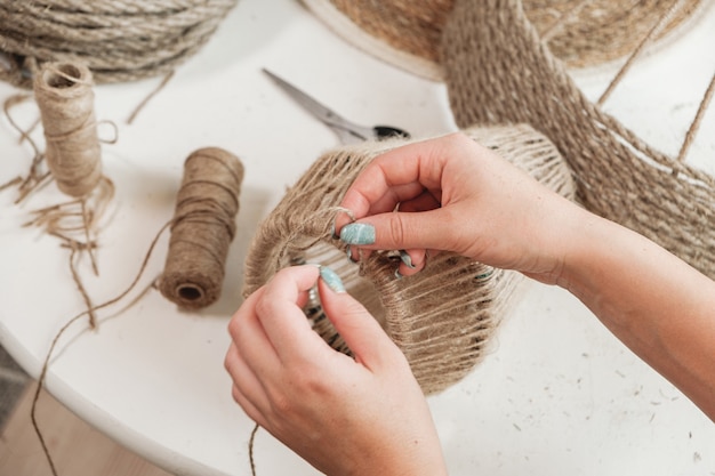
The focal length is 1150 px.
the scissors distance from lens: 869 millimeters
